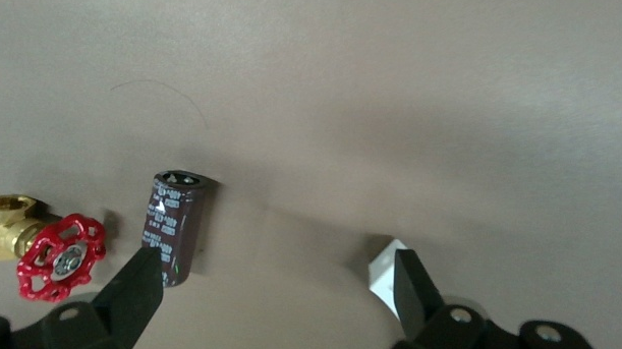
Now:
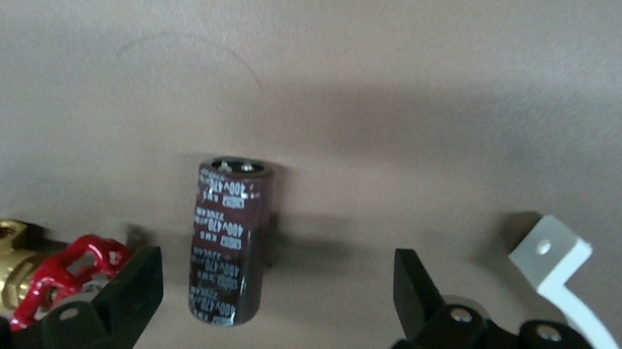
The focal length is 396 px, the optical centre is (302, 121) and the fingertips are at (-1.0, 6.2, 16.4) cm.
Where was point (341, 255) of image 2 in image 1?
[251, 250]
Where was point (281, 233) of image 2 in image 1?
[211, 229]
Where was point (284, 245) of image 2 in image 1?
[212, 237]
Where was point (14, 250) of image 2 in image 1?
[26, 218]
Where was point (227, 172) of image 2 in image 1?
[172, 182]
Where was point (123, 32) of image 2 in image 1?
[116, 75]
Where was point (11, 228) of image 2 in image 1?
[25, 202]
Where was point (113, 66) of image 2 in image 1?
[107, 98]
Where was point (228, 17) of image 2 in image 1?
[190, 74]
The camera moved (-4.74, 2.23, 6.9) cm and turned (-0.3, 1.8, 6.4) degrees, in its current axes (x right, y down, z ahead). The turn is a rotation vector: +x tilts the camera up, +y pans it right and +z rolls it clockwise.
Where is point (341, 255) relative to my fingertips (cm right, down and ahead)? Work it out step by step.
In image 1: (251, 250)
Lens distortion: small
Corrected for the turn = (251, 250) rotated by (0.3, -1.8, -6.4) degrees = (253, 254)
Shift in x = 253 − 341 = -88 px
Pixels from centre = 253 − 302 = -49 px
Depth = (focal length × move right − pixels from centre × move ahead) ÷ shift = (396 × (-4.74) − (-49) × 6.9) ÷ (-88) = (-1877.04 − (-338.1)) ÷ (-88) = -1538.94 ÷ (-88) = 17.5 cm
Right of the camera = (x − centre x) × depth ÷ focal length = (341 − 302) × 17.5 ÷ 396 = 1.7 cm
Down from the camera = (y − centre y) × depth ÷ focal length = (255 − 121) × 17.5 ÷ 396 = 5.9 cm
From the fingertips = (right, down, depth) − fingertips = (1.7, 5.9, 17.5) − (-1.0, 6.2, 16.4) = (2.7, -0.3, 1.1) cm
Would the fingertips close on that exact spot? maybe
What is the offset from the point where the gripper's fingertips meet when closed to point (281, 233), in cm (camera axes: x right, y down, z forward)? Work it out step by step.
In image 1: (211, 229)
Lens distortion: small
Corrected for the turn = (211, 229) rotated by (0.3, -1.8, -6.4) degrees = (211, 238)
Shift in x = 211 − 281 = -70 px
Pixels from centre = 211 − 302 = -91 px
Depth = (focal length × move right − pixels from centre × move ahead) ÷ shift = (396 × (-4.74) − (-91) × 6.9) ÷ (-70) = (-1877.04 − (-627.9)) ÷ (-70) = -1249.14 ÷ (-70) = 17.8 cm
Right of the camera = (x − centre x) × depth ÷ focal length = (281 − 302) × 17.8 ÷ 396 = -0.9 cm
Down from the camera = (y − centre y) × depth ÷ focal length = (233 − 121) × 17.8 ÷ 396 = 5.0 cm
From the fingertips = (right, down, depth) − fingertips = (-0.9, 5.0, 17.8) − (-1.0, 6.2, 16.4) = (0.1, -1.2, 1.4) cm
Would the fingertips close on that exact spot? no
